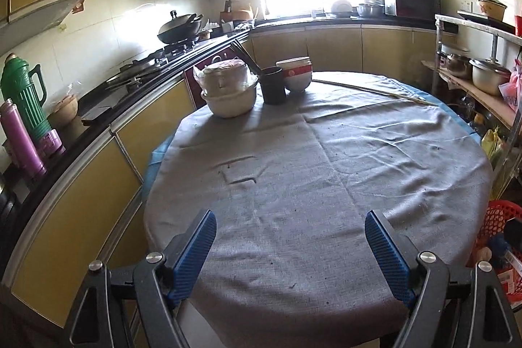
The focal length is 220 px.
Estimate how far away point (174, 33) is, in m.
1.043
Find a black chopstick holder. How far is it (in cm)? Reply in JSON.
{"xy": [273, 84], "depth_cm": 66.1}
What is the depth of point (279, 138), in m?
0.528
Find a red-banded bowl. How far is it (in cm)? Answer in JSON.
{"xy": [297, 75], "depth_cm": 67.4}
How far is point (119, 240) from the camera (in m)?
0.469
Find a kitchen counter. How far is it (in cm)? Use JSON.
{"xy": [117, 113], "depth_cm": 49.4}
